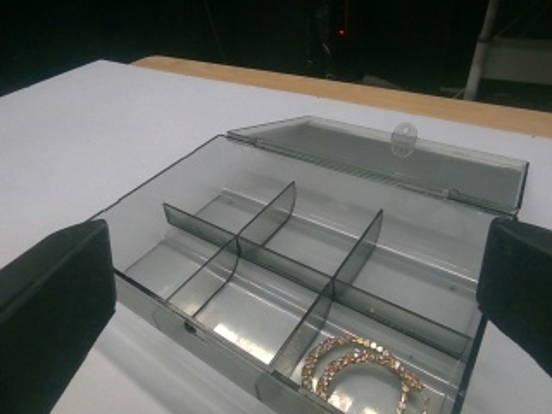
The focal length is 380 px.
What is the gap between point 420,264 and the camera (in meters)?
0.212

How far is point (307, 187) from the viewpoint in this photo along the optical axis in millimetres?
242

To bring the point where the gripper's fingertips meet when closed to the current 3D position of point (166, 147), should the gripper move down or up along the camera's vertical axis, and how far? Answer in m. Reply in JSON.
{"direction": "up", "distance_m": 0.063}

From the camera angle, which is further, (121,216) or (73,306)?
(121,216)

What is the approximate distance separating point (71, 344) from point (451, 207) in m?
0.180

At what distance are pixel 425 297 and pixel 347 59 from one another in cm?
210.9

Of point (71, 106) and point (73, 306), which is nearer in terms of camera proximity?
point (73, 306)

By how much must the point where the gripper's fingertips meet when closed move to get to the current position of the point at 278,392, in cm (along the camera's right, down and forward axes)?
(-0.2, 5.8, 1.7)

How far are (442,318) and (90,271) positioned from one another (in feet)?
0.557

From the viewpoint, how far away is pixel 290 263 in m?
0.191

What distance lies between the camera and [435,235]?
20.5 cm

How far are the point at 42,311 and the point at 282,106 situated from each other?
1.225ft

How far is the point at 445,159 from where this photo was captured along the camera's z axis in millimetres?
295

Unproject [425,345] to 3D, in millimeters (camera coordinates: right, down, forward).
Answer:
(64, 60, 165)

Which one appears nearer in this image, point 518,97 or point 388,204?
point 388,204

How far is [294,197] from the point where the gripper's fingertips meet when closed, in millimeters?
135

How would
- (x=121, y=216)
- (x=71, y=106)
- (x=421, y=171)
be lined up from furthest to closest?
(x=71, y=106)
(x=421, y=171)
(x=121, y=216)

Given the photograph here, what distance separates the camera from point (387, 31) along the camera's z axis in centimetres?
187.3

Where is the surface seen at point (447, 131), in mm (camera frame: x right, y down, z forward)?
(151, -66, 338)

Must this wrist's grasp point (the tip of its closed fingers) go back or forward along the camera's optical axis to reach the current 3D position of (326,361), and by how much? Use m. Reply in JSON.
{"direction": "forward", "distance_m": 0.057}

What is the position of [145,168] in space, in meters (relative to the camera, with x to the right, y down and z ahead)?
(-0.114, -0.034, 0.322)

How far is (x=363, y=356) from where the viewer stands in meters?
0.167

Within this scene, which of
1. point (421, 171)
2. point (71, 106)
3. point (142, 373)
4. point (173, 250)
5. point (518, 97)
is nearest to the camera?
point (142, 373)

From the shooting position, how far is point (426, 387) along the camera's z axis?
156 mm

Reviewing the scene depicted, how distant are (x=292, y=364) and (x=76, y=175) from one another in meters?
0.259

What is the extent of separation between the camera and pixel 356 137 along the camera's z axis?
33.2cm

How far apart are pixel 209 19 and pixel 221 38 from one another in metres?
0.110
